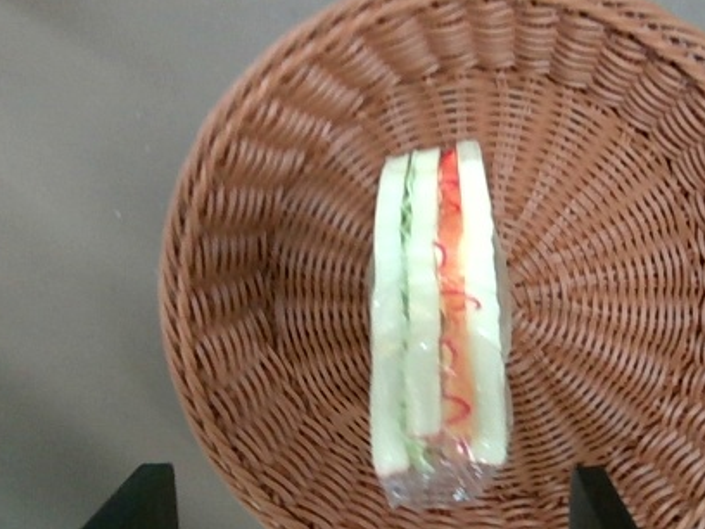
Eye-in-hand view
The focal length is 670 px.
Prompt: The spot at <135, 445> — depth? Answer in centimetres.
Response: about 38.9 cm

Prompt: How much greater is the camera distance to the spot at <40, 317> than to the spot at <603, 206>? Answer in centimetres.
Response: about 7.4 cm

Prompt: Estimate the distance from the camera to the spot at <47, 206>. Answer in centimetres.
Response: about 37.6 cm

